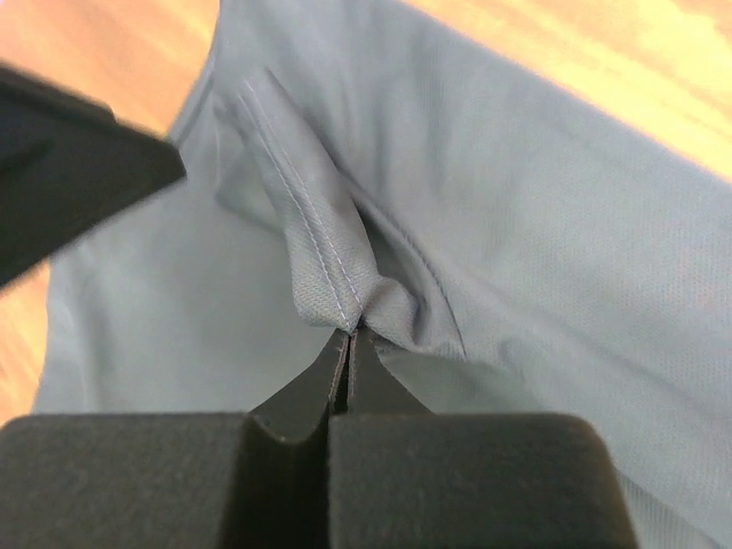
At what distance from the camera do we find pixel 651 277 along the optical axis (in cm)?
16.0

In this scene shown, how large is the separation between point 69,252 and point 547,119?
278 mm

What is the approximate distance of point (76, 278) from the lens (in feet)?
0.888

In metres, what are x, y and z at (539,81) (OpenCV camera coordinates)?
(0.068, -0.078, 0.178)

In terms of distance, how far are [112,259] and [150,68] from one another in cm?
11.3

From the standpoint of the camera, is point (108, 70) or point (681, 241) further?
point (108, 70)

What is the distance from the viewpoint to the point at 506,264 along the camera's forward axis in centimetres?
17.2

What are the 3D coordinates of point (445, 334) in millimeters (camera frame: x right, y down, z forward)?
(29, 22, 173)

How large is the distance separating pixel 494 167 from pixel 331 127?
3.02 inches

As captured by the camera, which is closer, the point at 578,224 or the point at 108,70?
the point at 578,224

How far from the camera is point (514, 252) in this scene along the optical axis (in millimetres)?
173

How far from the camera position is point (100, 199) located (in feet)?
0.369

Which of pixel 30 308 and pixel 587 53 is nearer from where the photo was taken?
pixel 587 53

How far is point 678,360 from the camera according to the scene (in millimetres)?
154

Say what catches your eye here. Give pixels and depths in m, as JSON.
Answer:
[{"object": "grey cloth", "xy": [333, 276], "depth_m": 0.134}]

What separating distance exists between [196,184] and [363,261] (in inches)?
5.67

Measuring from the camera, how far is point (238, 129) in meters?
0.222

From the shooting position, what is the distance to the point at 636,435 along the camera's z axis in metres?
0.151
